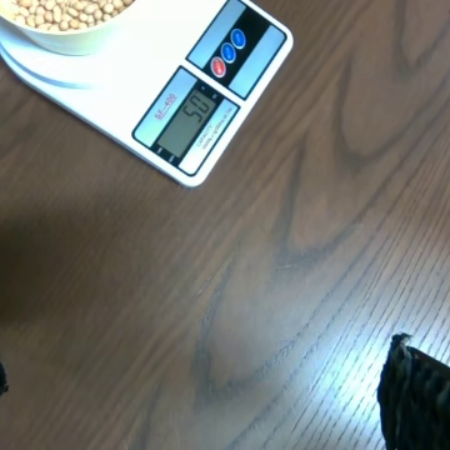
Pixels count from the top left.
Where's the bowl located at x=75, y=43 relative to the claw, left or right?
Left for the bowl located at x=75, y=43.
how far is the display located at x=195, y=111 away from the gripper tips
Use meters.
It measures 0.239 meters.
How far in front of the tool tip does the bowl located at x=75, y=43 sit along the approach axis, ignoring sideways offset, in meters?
About 0.217 meters.
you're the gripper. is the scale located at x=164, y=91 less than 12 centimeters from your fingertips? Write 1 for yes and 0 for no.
0
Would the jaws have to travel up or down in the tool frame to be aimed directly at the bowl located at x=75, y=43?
It's up in the gripper's frame.
